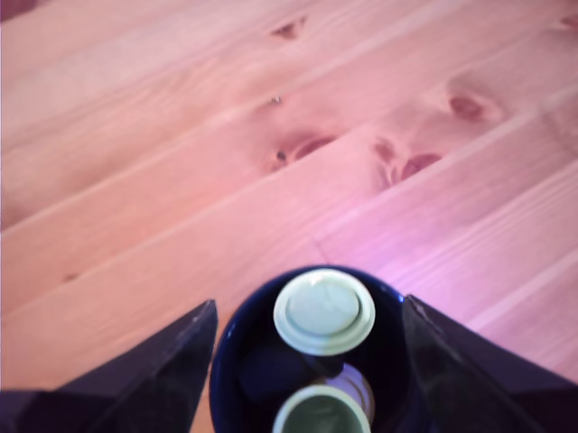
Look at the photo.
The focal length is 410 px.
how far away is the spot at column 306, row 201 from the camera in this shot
26.0 centimeters.
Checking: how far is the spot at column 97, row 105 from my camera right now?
27.0 centimeters.
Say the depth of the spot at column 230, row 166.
26.4 centimeters.
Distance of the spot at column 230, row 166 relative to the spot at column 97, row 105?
9.7 centimeters.
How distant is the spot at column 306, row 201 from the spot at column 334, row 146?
4.3 centimeters.
